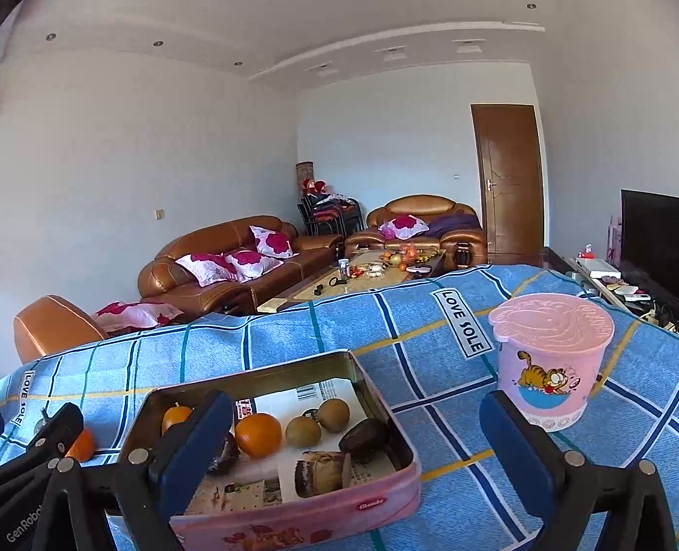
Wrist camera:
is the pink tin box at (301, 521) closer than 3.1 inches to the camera No
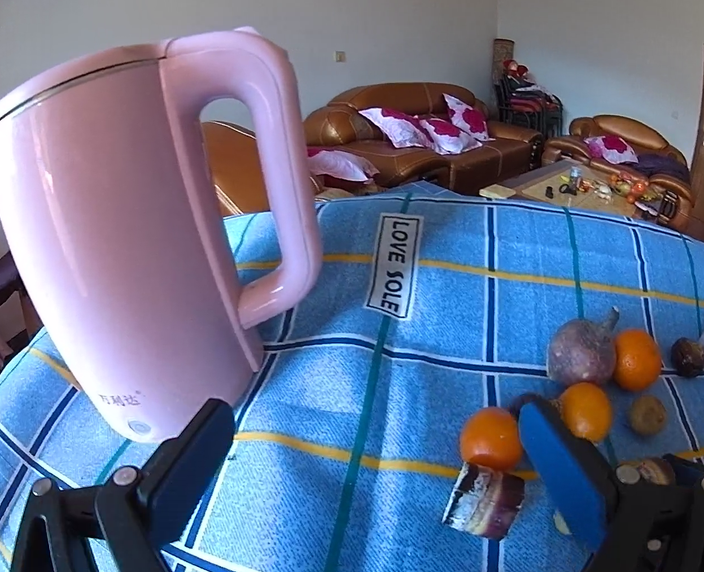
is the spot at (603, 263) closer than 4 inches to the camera No
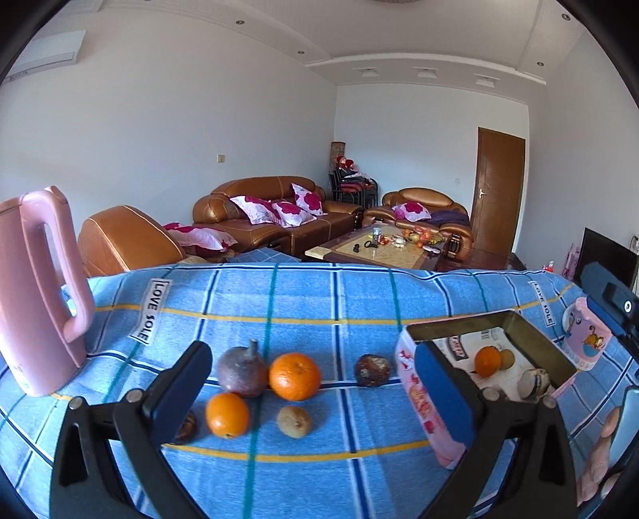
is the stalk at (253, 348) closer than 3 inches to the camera No
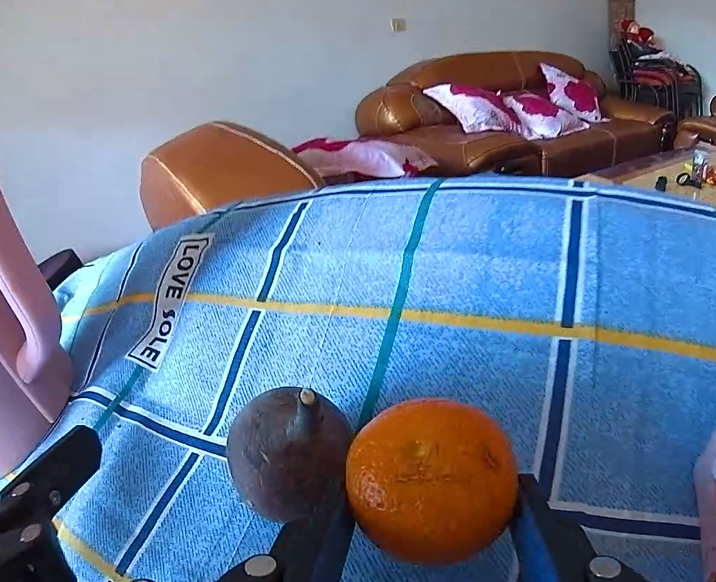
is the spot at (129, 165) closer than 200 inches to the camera Yes
